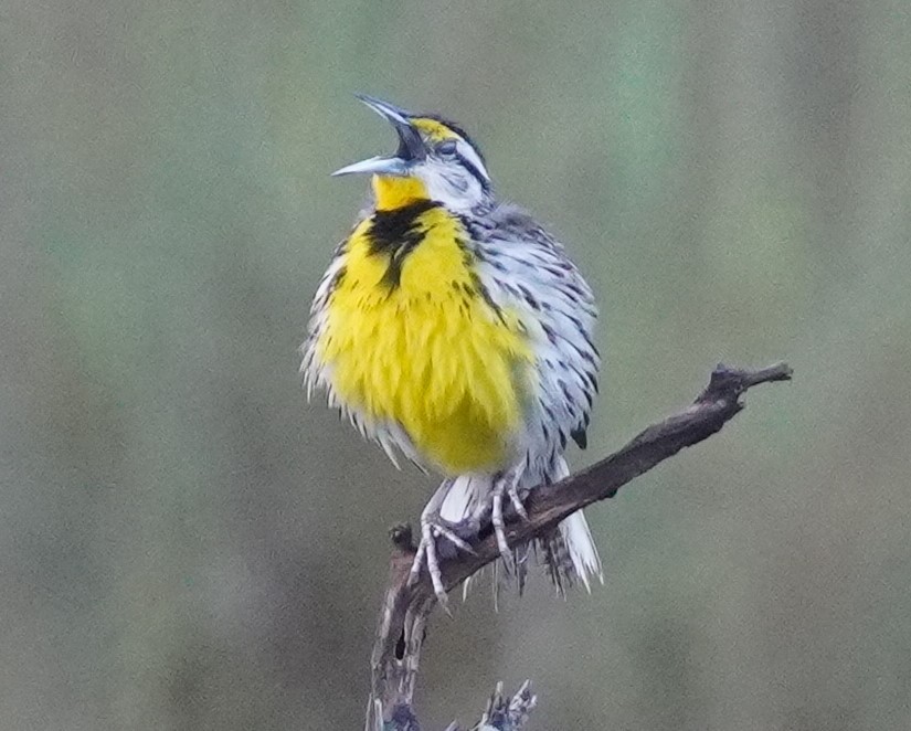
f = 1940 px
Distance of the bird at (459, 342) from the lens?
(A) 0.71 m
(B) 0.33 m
(A)

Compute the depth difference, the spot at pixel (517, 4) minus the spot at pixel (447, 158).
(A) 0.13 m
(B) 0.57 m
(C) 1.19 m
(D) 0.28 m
(A)

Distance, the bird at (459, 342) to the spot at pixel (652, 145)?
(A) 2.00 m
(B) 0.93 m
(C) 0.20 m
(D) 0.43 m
(C)

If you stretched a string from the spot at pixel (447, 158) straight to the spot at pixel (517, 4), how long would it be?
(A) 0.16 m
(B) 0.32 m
(A)

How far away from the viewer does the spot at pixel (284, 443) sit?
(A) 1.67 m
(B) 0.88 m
(B)

